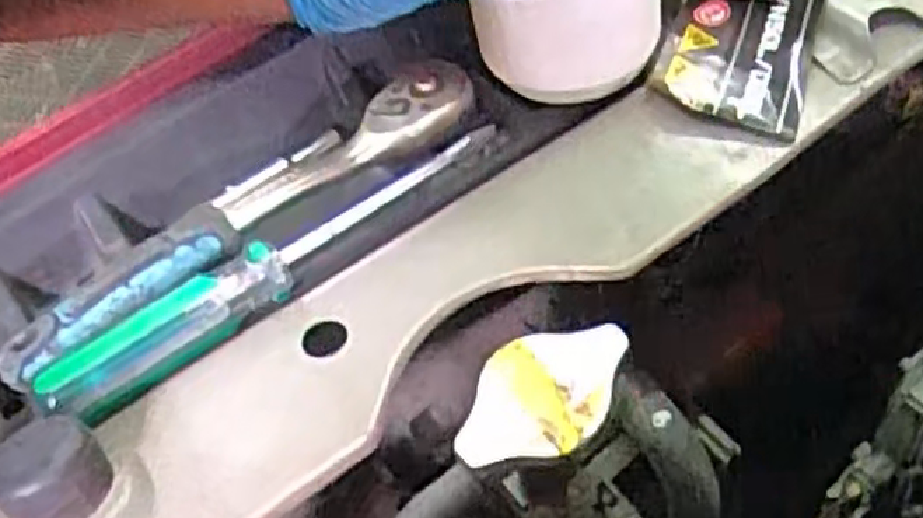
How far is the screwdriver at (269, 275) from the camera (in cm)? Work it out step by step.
Opposite edges: (38, 410), (494, 138)
Real span across the line of sight: about 18.9 cm
Apparent span = sqrt((494 - 38)^2 + (410 - 138)^2) = 531 px
Focal length: about 1010 px
Distance = focal length * real span / apparent span = 1010 * 18.9 / 531 = 35.9 cm
